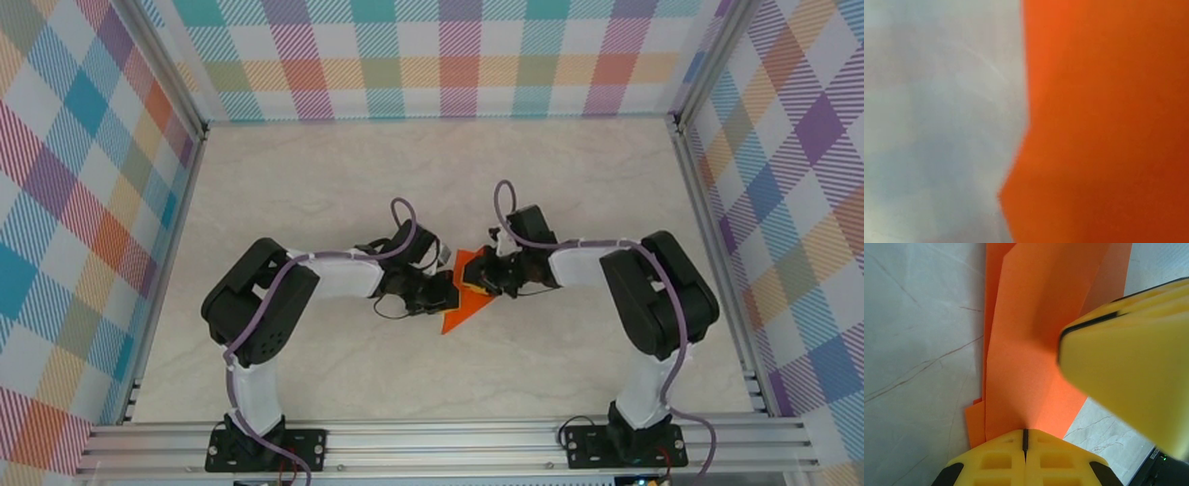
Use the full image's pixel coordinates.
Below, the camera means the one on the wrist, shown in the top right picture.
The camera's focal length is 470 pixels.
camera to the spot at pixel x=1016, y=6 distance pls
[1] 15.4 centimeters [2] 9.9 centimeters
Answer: 2
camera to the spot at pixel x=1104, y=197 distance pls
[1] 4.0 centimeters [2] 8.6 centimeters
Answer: 2
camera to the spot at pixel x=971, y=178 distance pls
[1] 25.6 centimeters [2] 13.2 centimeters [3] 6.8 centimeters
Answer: 2
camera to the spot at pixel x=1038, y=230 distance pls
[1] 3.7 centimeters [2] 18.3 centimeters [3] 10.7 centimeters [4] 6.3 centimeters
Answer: 3
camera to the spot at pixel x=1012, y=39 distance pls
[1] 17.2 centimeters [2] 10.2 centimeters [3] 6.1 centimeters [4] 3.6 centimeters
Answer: 2
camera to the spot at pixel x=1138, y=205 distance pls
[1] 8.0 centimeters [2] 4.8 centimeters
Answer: 1
